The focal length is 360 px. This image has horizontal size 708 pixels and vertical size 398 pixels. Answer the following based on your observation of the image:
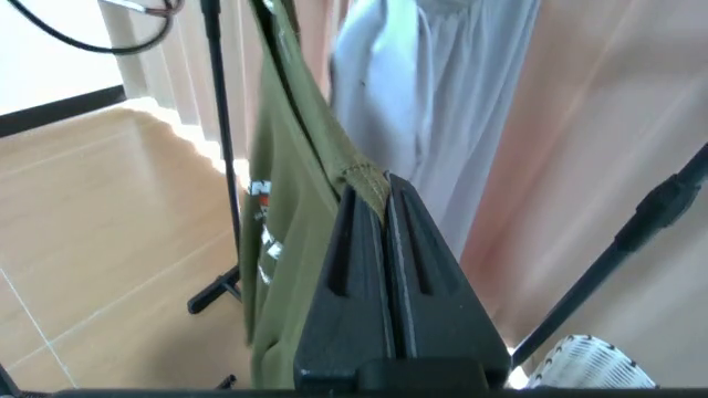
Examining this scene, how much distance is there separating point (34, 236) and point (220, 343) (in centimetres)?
73.8

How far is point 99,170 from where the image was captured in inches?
52.41

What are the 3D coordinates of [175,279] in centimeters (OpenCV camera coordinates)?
(-53.0, 23.4, 105.4)

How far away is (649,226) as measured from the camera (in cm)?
36.1

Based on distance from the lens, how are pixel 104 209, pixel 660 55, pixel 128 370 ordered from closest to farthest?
pixel 660 55 < pixel 128 370 < pixel 104 209

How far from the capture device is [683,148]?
0.542 m

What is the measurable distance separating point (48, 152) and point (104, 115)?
0.273 meters

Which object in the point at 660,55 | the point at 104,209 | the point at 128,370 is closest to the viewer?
the point at 660,55

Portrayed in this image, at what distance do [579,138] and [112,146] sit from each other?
5.202 feet

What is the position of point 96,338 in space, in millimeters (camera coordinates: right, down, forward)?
(-672, 362, 922)

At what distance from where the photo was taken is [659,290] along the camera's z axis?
67.3 cm

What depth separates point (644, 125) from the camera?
0.554 meters

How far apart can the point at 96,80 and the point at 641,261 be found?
2023 millimetres

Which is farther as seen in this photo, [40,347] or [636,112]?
[40,347]

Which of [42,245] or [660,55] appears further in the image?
[42,245]

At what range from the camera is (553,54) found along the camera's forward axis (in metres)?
0.567

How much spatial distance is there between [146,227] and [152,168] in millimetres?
293

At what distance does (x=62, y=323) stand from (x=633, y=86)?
1.358 m

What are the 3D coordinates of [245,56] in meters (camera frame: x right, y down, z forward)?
(-0.292, -0.381, 0.952)

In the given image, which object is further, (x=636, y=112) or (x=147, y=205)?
(x=147, y=205)

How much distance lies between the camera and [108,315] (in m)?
0.967

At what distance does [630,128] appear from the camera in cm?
56.8

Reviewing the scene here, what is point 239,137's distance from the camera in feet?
3.968
